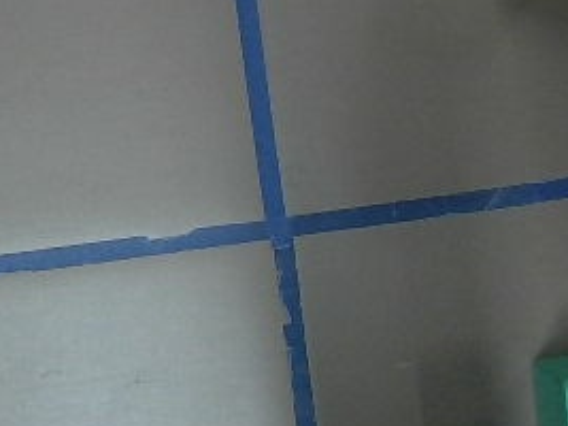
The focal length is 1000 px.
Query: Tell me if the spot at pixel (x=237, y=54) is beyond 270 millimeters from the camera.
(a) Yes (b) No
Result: a
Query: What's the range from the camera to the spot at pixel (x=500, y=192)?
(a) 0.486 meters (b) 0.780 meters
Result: a
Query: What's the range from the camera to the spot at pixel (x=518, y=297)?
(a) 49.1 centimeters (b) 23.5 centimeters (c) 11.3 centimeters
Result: a
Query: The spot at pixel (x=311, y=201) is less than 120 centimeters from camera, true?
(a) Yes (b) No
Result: a
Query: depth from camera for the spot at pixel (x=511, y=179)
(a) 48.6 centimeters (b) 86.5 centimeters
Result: a
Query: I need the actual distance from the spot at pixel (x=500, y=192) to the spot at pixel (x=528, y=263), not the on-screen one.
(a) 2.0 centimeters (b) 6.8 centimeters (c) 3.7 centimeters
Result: c
